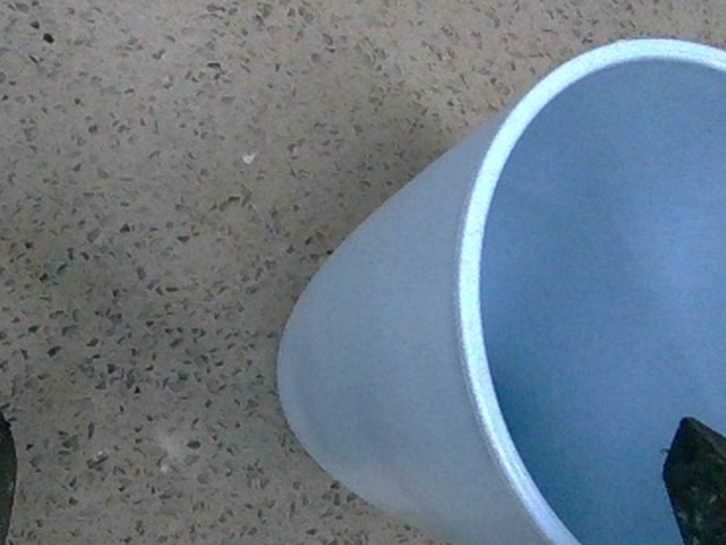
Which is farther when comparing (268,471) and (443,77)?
(443,77)

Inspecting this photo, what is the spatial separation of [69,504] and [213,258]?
0.063m

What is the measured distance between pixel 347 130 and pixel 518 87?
0.059 meters

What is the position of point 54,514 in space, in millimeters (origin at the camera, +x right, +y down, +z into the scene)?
(-64, 50, 155)

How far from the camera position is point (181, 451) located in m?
0.169

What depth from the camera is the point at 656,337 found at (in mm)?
156

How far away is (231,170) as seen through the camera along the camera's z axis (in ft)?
0.619

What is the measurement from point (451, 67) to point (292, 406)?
110 mm

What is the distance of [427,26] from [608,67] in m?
0.125

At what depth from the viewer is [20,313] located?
0.524ft

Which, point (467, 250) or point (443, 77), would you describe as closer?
point (467, 250)

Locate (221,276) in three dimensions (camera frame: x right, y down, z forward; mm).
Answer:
(-33, 1, 182)

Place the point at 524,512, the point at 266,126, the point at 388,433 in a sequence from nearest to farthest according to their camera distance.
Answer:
the point at 524,512
the point at 388,433
the point at 266,126

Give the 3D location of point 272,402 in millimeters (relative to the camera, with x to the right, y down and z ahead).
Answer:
(-21, 30, 181)

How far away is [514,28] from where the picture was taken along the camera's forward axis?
0.785 feet

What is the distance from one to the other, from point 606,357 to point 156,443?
9.6 cm

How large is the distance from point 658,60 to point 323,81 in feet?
0.356

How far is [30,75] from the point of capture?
0.172 meters

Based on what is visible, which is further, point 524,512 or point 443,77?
point 443,77

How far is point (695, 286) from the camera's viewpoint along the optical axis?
14.9cm

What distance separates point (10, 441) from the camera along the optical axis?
9.6cm

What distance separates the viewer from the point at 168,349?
173 millimetres

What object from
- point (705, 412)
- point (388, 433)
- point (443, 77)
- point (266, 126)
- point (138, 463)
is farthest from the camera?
point (443, 77)
